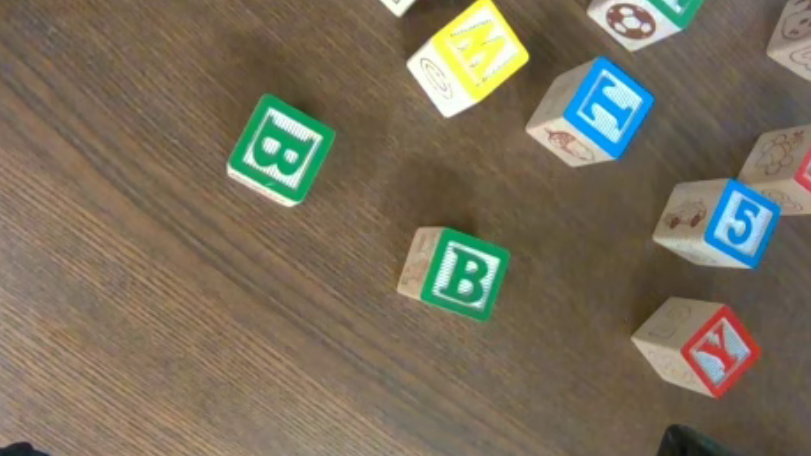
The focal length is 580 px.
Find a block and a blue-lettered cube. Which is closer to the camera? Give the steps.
Block: at (472, 55), depth ~ 21.6 cm
Blue-lettered cube: at (716, 225), depth ~ 23.8 cm
Compare the depths: 21.6 < 23.8
Closer to the camera: block
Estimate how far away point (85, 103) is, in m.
0.22
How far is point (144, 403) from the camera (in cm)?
23.2
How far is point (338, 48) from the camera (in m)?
0.24
